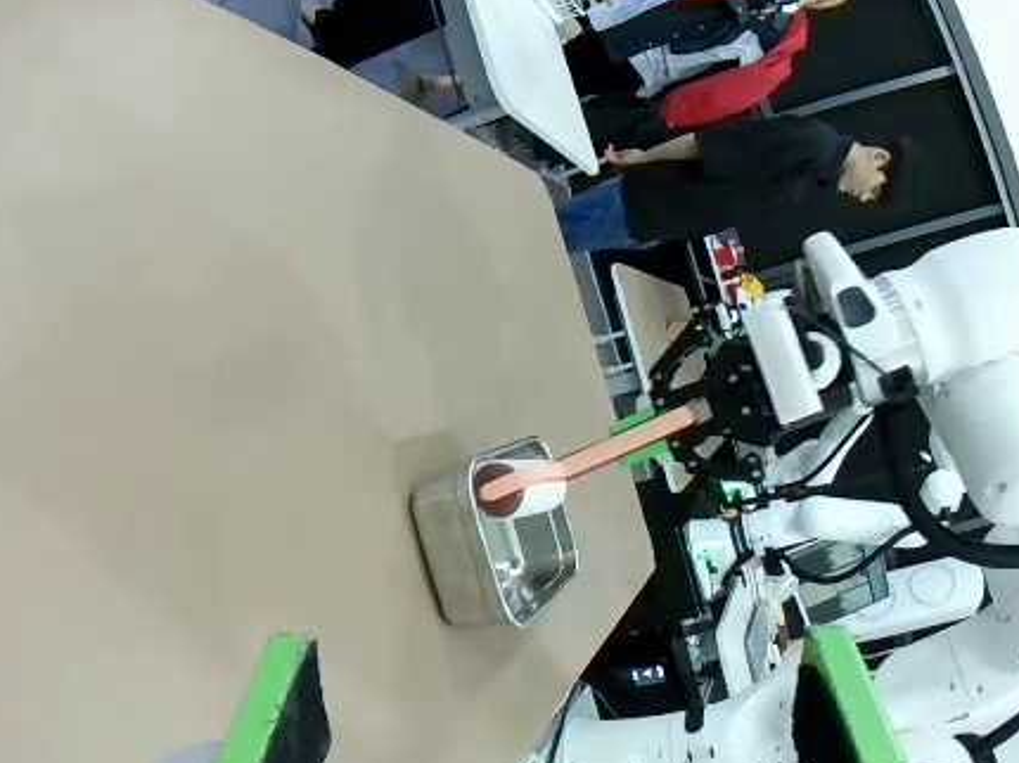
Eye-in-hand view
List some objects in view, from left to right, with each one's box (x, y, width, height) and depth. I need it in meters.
1. metal container: [410, 438, 168, 190], 0.575 m
2. white cup: [483, 457, 86, 62], 0.643 m
3. white table: [611, 265, 83, 128], 2.329 m

